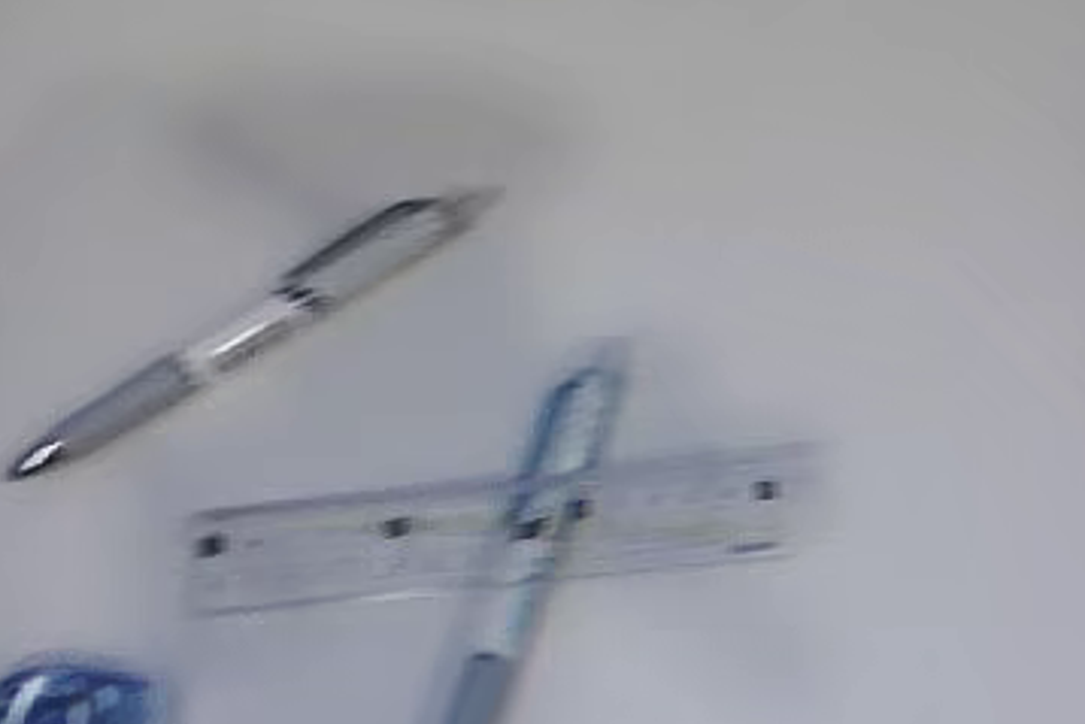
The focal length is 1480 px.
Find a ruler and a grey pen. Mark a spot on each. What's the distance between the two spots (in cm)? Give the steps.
Ruler: pixel (698, 510), depth ≈ 40.0 cm
Grey pen: pixel (407, 228), depth ≈ 40.9 cm
Gap across the image ≈ 11.2 cm
Depth gap = 40.9 - 40.0 = 0.9 cm
Straight-line distance = √(gap across the image² + depth gap²) = √(11.2² + 0.9²) = 11.2 cm
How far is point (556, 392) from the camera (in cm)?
40.6
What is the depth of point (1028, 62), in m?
0.434
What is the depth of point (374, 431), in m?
0.406
